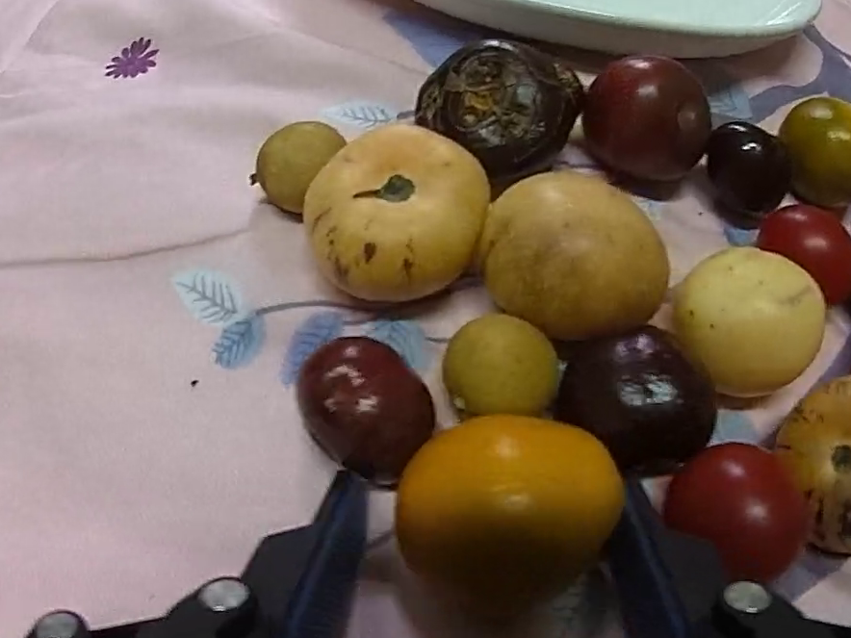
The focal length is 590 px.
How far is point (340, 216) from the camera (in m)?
0.128
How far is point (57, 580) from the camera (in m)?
0.098
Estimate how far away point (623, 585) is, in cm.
9.7
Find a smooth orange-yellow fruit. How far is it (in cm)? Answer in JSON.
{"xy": [510, 497], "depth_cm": 9.4}
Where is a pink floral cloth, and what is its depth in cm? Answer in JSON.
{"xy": [3, 299], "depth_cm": 13.6}
